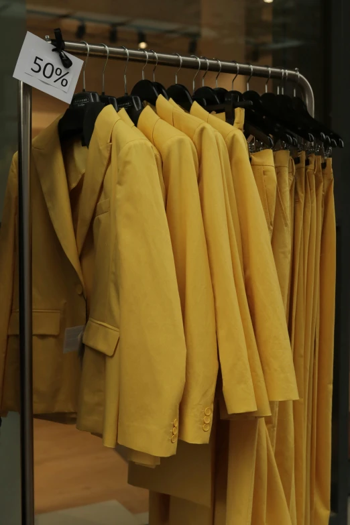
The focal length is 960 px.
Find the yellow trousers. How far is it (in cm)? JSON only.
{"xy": [315, 330], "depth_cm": 234.7}
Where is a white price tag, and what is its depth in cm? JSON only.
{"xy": [47, 68], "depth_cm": 191.6}
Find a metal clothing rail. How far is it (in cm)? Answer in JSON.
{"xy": [196, 63], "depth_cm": 216.6}
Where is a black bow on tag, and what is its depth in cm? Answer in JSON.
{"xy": [60, 48], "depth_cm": 191.9}
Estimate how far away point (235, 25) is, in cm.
261.3
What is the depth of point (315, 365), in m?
2.351
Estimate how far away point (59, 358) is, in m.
2.128
